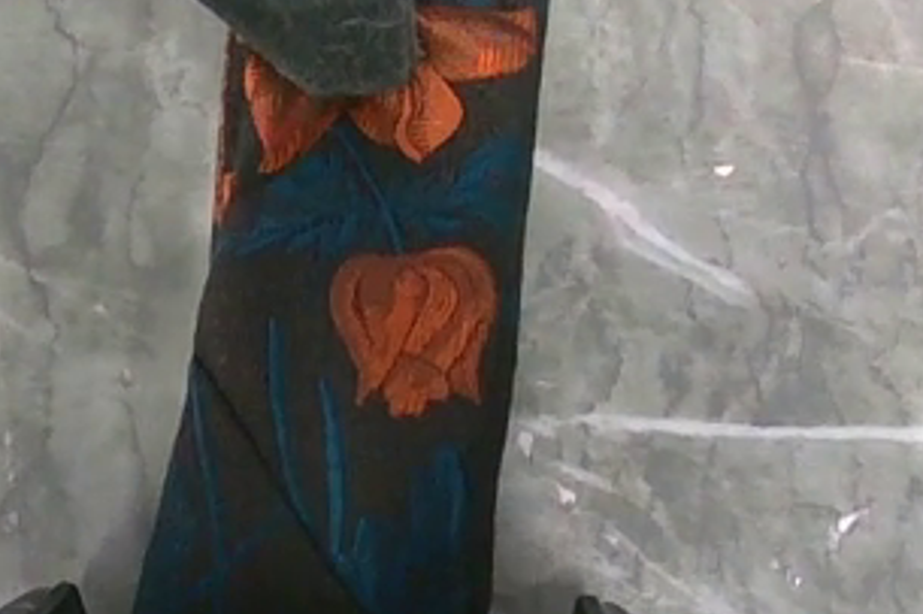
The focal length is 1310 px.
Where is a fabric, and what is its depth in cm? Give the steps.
Position in the image: (313, 573)
Opposite edges: (214, 211), (520, 244)
Span in pixels = sqrt((520 - 214)**2 + (244 - 211)**2) = 308 px
Real span ~ 3.7 cm
Depth = focal length * real span / span in pixels = 1310 * 3.7 / 308 = 15.7 cm
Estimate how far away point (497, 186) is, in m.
0.15
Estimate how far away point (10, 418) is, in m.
0.16
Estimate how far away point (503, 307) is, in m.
0.15
